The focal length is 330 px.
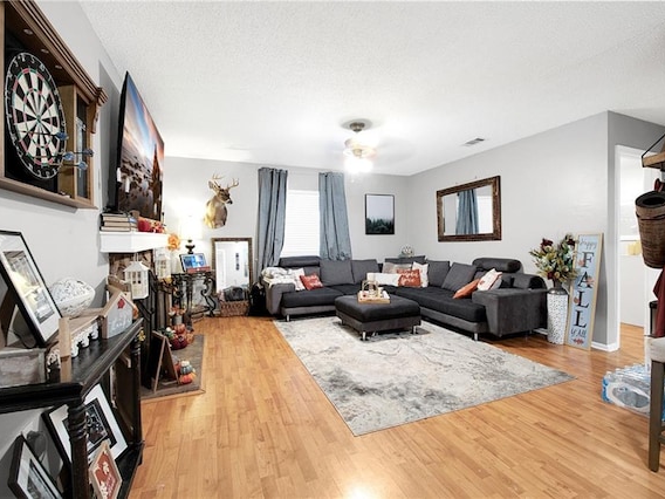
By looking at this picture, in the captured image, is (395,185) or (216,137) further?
(395,185)

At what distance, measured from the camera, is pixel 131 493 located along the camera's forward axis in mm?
1582

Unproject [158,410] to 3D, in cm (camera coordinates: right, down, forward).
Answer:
(-126, 117, 237)

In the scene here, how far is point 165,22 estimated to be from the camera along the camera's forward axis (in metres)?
2.05

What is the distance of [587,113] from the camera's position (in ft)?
11.8

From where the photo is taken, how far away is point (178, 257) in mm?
5256

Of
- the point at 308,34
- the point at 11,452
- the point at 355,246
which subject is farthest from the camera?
the point at 355,246

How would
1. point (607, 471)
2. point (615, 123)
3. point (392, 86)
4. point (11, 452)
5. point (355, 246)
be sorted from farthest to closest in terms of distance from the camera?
point (355, 246), point (615, 123), point (392, 86), point (607, 471), point (11, 452)

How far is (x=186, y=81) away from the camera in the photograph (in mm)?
2783

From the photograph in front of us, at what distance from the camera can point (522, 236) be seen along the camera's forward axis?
452 centimetres

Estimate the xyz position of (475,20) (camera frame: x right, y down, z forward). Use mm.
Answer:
(893, -1423, 2026)

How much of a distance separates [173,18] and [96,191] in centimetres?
117

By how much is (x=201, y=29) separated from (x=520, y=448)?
322 cm

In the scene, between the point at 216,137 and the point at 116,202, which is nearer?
the point at 116,202

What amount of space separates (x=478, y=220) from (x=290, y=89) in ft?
12.1

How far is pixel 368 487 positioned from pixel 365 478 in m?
0.06

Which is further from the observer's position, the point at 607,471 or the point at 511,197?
the point at 511,197

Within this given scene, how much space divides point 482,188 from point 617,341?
2625mm

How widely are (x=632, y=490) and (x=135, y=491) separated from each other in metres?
2.41

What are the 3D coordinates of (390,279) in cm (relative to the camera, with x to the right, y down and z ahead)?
(102, 53, 574)

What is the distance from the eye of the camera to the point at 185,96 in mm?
3078

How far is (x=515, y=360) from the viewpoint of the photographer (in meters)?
3.25

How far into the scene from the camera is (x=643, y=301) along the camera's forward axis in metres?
4.49
